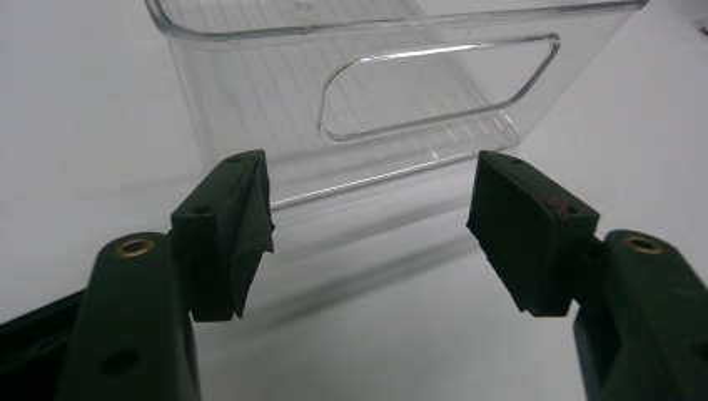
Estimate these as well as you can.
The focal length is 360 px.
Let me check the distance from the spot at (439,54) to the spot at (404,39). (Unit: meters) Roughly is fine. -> 0.13
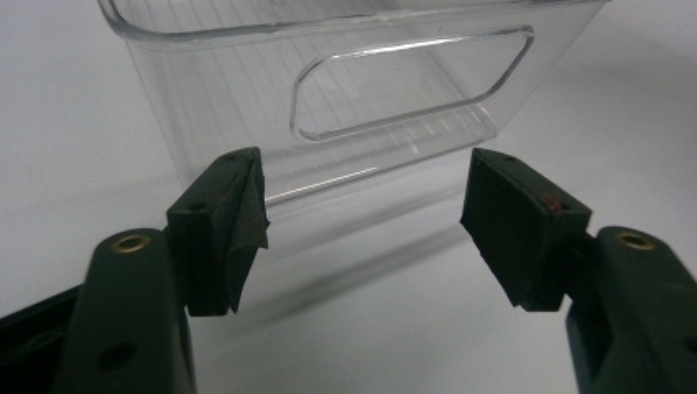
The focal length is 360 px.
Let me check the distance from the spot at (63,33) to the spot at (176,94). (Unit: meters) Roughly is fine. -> 0.14
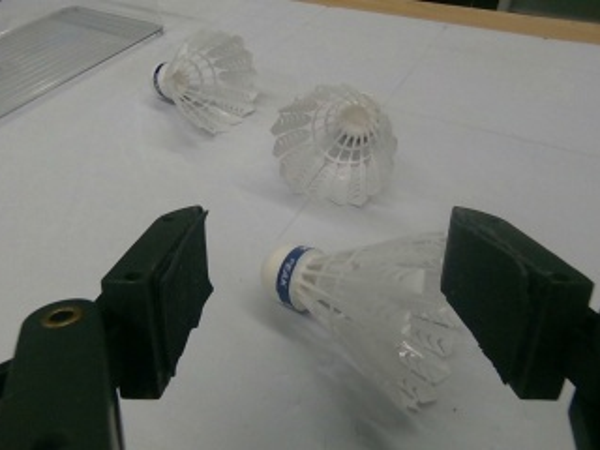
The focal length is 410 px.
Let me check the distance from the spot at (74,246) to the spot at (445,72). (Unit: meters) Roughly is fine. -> 0.28
